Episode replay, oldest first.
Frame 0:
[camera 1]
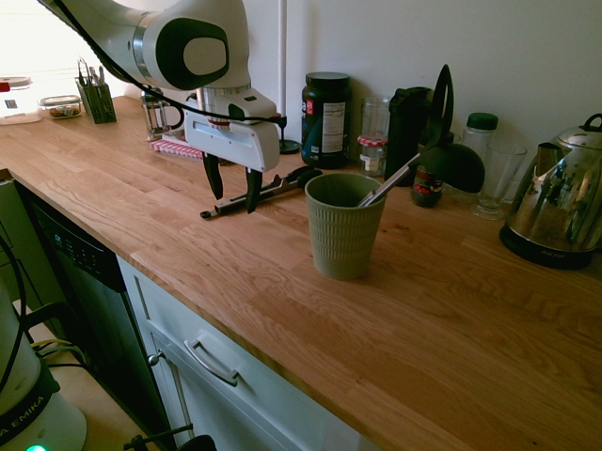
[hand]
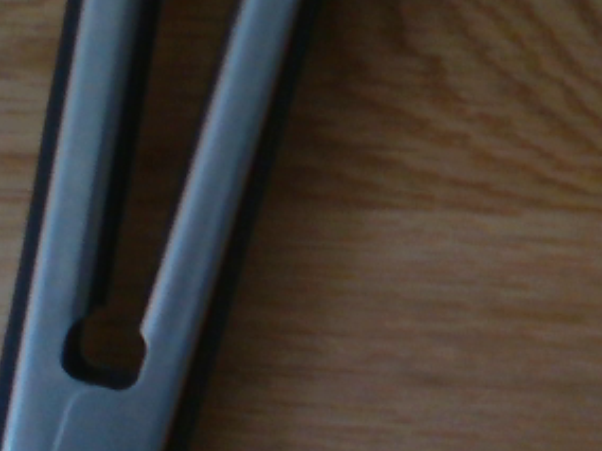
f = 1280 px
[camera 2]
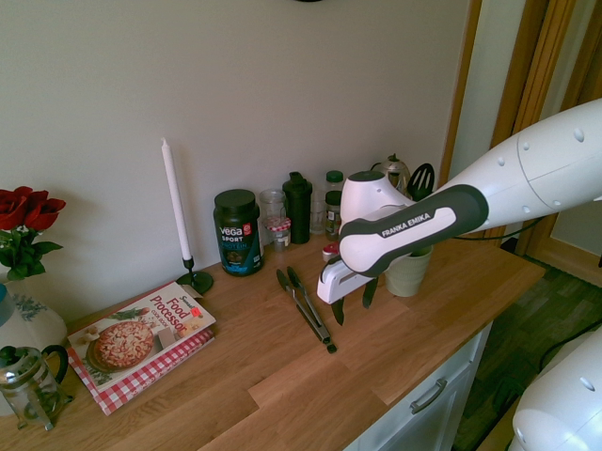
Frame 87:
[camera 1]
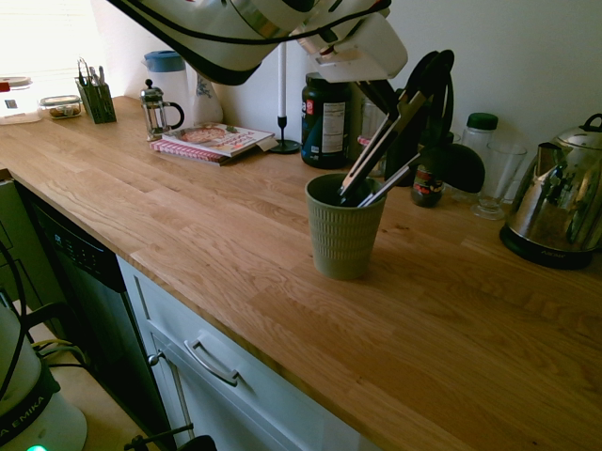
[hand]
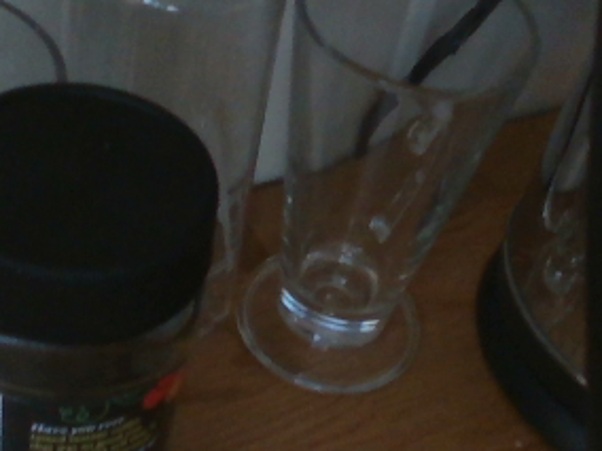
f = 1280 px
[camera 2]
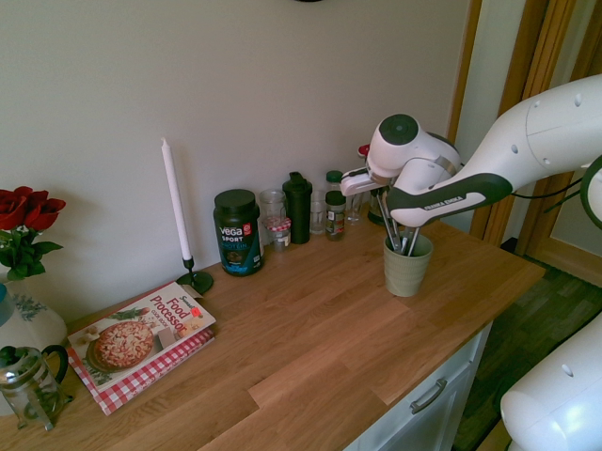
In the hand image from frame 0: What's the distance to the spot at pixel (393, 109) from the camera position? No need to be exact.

About 0.20 m

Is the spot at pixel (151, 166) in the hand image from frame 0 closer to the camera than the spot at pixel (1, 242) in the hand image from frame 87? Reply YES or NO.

YES

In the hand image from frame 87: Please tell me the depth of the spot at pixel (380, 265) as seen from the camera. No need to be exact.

About 0.44 m

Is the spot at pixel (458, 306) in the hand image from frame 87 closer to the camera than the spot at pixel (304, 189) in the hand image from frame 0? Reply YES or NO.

NO

